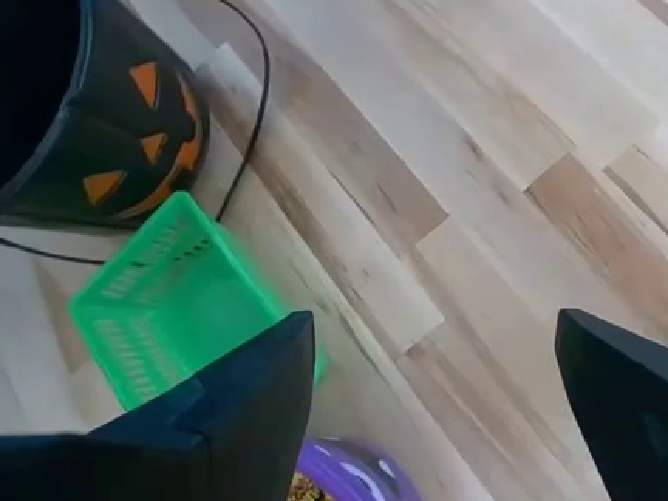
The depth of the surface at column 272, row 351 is 3.3 inches.
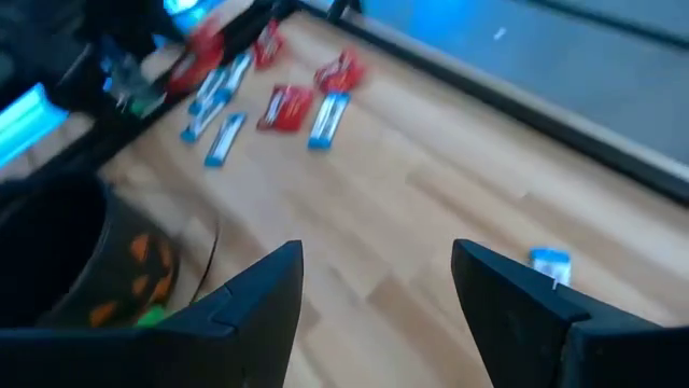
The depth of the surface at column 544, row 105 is 16.2 inches.
